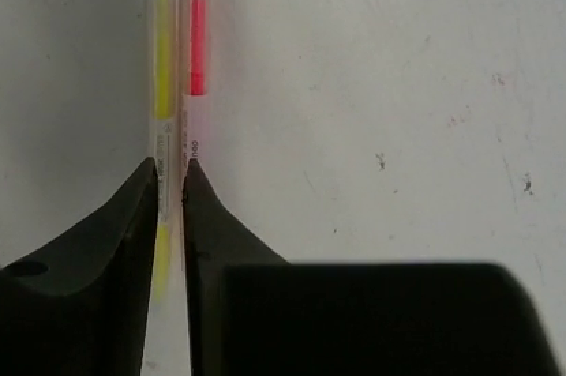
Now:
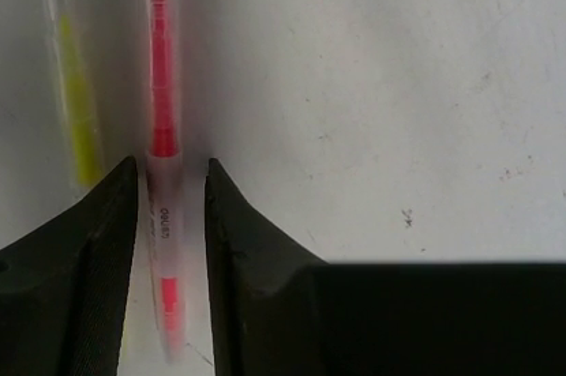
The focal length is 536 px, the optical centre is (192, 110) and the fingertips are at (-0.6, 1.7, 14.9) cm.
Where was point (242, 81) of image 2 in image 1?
[254, 41]
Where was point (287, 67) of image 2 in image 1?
[285, 30]
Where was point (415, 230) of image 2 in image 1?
[387, 173]
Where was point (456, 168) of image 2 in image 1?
[413, 115]
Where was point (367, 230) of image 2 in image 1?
[350, 172]
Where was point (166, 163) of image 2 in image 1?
[198, 100]
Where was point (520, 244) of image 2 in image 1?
[471, 187]
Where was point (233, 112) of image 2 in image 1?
[248, 67]
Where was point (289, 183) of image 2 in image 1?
[288, 128]
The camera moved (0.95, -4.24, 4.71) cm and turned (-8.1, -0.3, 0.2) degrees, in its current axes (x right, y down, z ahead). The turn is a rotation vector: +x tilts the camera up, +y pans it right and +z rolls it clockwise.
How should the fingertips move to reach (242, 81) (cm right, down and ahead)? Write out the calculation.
Match in image 1: (254, 41)
Lens distortion: small
Corrected for the turn = (254, 41) rotated by (8.1, 0.3, -0.2) degrees = (258, -38)
Disparity in y = -38 - 81 = -119 px
Pixels from centre = -38 - 110 = -148 px
Depth = (focal length × move down - pixels from centre × move ahead) / disparity = (536 × (-4.24) - (-148) × 4.71) / (-119) = (-2272.64 - (-697.08)) / (-119) = -1575.56 / (-119) = 13.2 cm
Right of the camera = (x - centre x) × depth / focal length = (242 - 192) × 13.2 / 536 = 1.2 cm
Down from the camera = (y - centre y) × depth / focal length = (81 - 110) × 13.2 / 536 = -0.7 cm
Offset = (right, down, depth) - fingertips = (1.2, -0.7, 13.2) - (-0.6, 1.7, 14.9) = (1.8, -2.4, -1.7) cm
Between the fingers? no
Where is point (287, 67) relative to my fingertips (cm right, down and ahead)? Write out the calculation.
Match in image 1: (285, 30)
Lens distortion: small
Corrected for the turn = (285, 30) rotated by (8.1, 0.3, -0.2) degrees = (291, -50)
Disparity in y = -50 - 67 = -117 px
Pixels from centre = -50 - 110 = -160 px
Depth = (focal length × move down - pixels from centre × move ahead) / disparity = (536 × (-4.24) - (-160) × 4.71) / (-117) = (-2272.64 - (-753.6)) / (-117) = -1519.04 / (-117) = 13.0 cm
Right of the camera = (x - centre x) × depth / focal length = (287 - 192) × 13.0 / 536 = 2.3 cm
Down from the camera = (y - centre y) × depth / focal length = (67 - 110) × 13.0 / 536 = -1.0 cm
Offset = (right, down, depth) - fingertips = (2.3, -1.0, 13.0) - (-0.6, 1.7, 14.9) = (2.9, -2.7, -1.9) cm
Between the fingers? no
